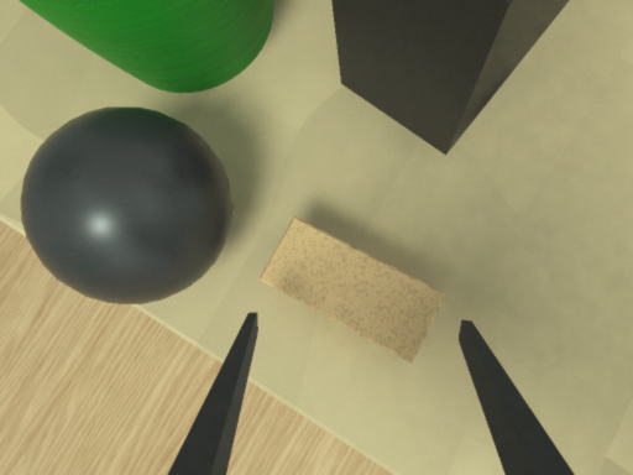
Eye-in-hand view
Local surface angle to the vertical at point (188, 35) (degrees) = 9
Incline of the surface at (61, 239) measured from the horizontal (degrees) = 36
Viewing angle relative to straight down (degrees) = 13
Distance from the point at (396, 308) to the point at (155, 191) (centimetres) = 8.4
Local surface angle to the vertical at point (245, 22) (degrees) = 11
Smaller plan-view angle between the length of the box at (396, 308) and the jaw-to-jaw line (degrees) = 27
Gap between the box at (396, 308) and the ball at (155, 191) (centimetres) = 1.6
